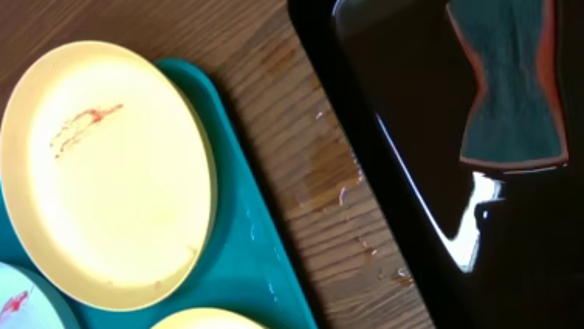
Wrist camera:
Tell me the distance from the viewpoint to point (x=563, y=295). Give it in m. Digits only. 0.244
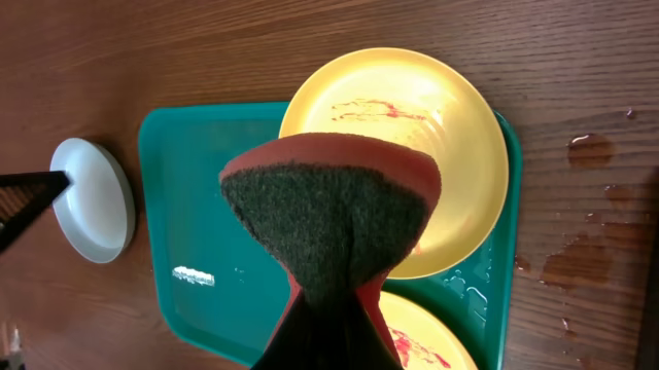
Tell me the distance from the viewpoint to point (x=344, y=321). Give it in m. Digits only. 0.077
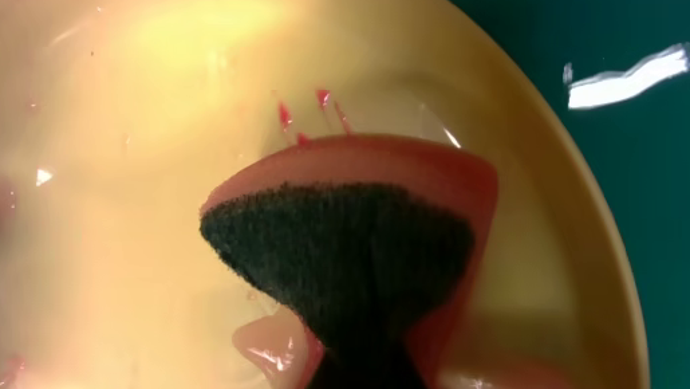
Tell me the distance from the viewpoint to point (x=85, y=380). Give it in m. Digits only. 0.130
